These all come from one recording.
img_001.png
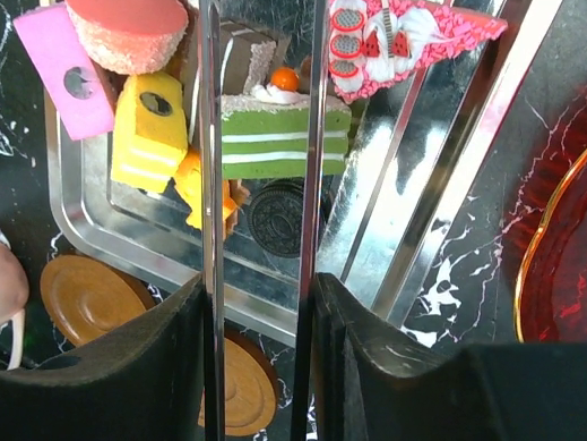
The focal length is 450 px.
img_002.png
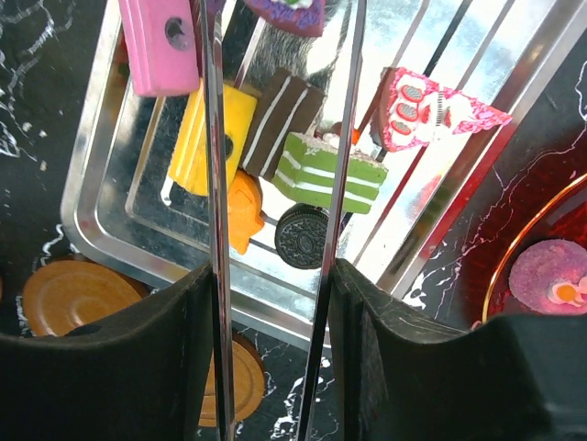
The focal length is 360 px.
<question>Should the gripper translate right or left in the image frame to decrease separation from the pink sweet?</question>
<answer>left</answer>
